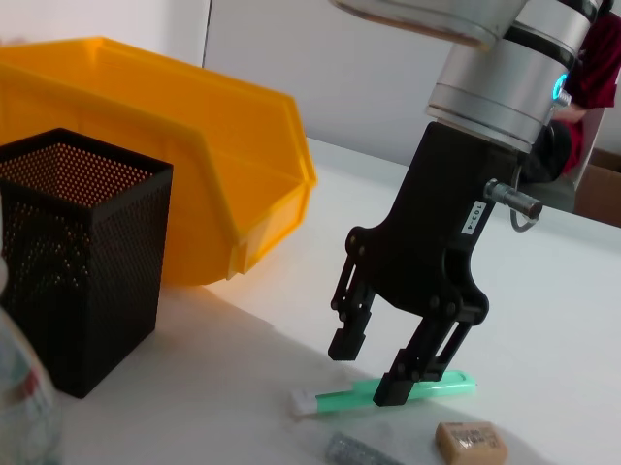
Q: Pixel (54, 201) or pixel (520, 342), farther from camera?
A: pixel (520, 342)
Q: Using depth, how far is pixel (322, 284) from pixel (54, 201)? Report lengths in mm.
A: 240 mm
Q: Depth estimate for pixel (408, 38), please. Report lengths in mm.
A: 754 mm
Q: How much distance separates the camera from pixel (592, 280)? Report lengths in mm.
A: 568 mm
Q: camera to pixel (254, 168) distance pls
Report lengths in mm.
A: 484 mm
Q: Camera distance of pixel (322, 284)? Report lengths in mm.
A: 458 mm
Q: how far is it pixel (592, 280) to pixel (560, 183)
Report lengths in mm.
A: 1633 mm
Q: Tell me the distance from the viewpoint to pixel (560, 183). Report lengths in mm.
A: 2065 mm
